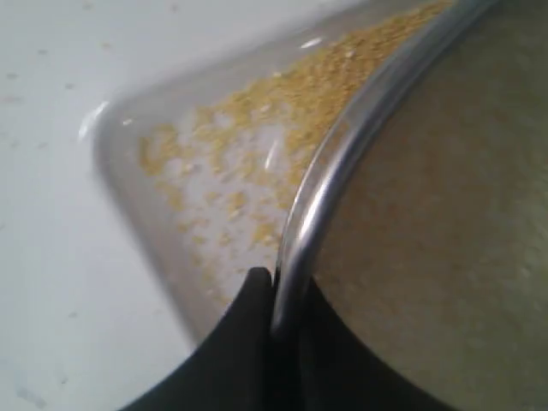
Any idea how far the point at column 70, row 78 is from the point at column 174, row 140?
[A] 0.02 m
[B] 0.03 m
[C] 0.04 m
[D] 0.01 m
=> C
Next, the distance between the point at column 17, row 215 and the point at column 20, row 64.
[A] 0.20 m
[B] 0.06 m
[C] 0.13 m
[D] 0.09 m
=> B
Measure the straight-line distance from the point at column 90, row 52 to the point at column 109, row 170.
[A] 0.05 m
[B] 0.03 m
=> A
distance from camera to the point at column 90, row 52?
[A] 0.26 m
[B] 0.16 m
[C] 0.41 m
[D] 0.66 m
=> B
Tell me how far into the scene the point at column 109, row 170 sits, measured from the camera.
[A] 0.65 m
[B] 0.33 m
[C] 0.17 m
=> C
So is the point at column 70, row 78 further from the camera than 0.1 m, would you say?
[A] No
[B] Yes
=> B
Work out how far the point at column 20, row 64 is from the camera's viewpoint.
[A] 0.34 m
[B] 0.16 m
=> B
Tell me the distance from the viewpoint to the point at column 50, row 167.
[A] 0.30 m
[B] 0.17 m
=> B
